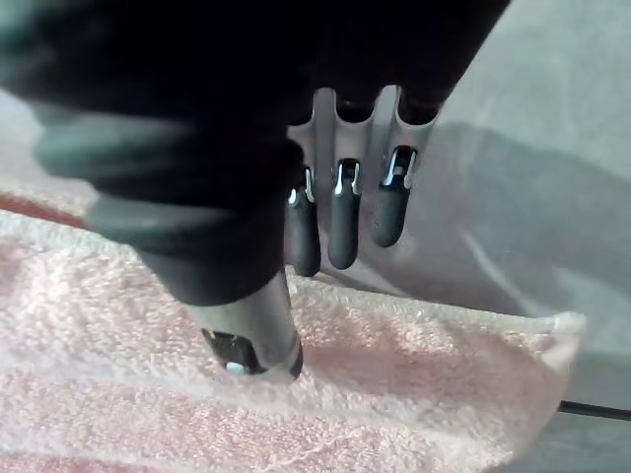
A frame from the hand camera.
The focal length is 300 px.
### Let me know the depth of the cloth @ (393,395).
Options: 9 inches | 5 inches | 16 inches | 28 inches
5 inches

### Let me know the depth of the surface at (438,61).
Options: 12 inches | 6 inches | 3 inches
3 inches

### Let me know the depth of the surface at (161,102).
2 inches

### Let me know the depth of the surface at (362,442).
5 inches

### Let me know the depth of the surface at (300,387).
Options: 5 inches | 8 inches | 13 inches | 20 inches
5 inches

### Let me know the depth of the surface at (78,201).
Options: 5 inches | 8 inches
5 inches

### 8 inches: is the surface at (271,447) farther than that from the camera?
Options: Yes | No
No

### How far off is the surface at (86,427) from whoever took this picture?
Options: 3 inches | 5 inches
5 inches

